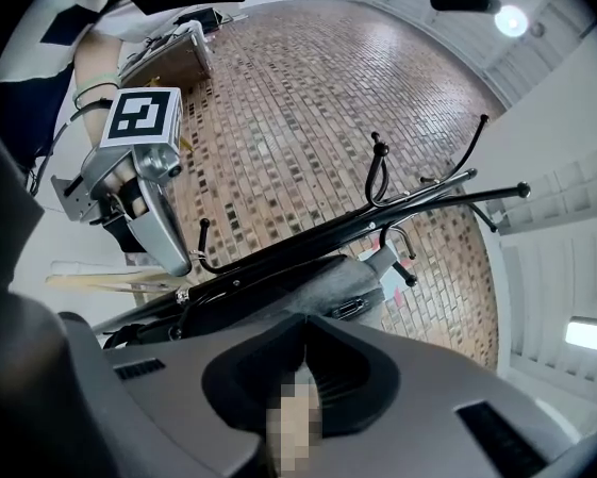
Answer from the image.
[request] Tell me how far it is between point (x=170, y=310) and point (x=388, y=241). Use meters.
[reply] ~0.916 m
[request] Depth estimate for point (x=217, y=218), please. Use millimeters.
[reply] ~851 mm
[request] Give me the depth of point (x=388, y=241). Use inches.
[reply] ~31.0 in
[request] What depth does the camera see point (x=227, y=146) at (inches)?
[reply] ~34.9 in
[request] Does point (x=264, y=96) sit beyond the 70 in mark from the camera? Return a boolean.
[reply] false
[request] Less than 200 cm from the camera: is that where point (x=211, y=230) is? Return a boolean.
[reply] true
